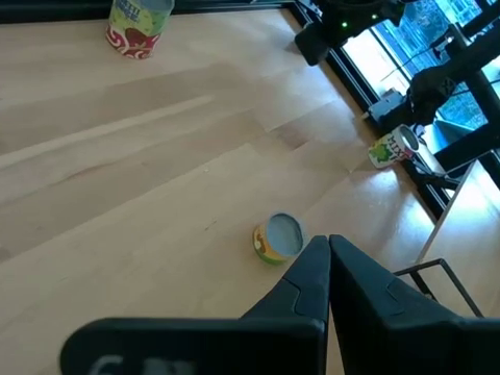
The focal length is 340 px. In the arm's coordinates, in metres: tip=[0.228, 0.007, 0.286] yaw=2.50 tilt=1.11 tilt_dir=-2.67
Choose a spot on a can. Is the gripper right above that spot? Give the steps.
Can: pixel (138, 16)
Where the gripper would land: (87, 352)
Offset right in the picture ≈ -0.074 m, ignoring height (the point only appears right of the landing spot because of the viewpoint)
Offset up in the picture ≈ 0.356 m
Picture right, in the arm's axes = (cos(yaw), sin(yaw)) = (cos(2.50), sin(2.50)) = (-0.801, 0.598)
Picture up, in the arm's axes = (-sin(yaw), cos(yaw)) = (-0.598, -0.801)
Move = offset right * picture right + offset up * picture up = -0.074 * (-0.801, 0.598) + 0.356 * (-0.598, -0.801) = (-0.154, -0.329) m
New position = tip + move = (0.228, 0.007) + (-0.154, -0.329) = (0.074, -0.322) m
Distance to move = sqrt((-0.154)^2 + (-0.329)^2) = 0.363 m
Lined up (within 0.02 m)? 0.363 >= 0.02, so no
